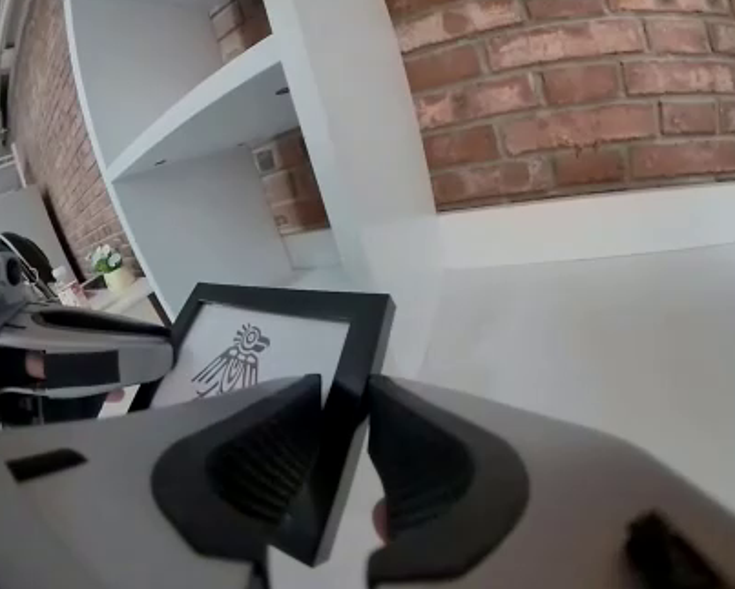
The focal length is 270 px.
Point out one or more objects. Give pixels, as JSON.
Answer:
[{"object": "brick wall", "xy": [615, 33]}]

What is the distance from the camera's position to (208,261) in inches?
13.04

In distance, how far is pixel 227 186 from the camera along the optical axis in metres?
0.35

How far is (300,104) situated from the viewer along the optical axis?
106mm

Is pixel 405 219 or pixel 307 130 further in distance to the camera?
pixel 405 219

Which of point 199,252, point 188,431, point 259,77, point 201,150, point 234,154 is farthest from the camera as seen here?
point 234,154

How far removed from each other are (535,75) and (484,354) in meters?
0.36

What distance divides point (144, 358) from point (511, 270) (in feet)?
1.24

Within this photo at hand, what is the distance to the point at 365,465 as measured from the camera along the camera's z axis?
185 millimetres

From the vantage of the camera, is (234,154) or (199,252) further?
(234,154)

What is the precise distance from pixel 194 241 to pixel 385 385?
31.9 cm

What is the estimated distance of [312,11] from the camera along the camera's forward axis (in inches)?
3.61

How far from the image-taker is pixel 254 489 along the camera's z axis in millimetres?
71

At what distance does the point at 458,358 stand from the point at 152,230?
0.35m

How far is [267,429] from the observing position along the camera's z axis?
78 millimetres

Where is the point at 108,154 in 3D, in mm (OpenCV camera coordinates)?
(-275, -137, 194)

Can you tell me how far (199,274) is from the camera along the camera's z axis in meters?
0.32

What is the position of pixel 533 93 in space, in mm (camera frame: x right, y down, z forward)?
(235, -260, 284)
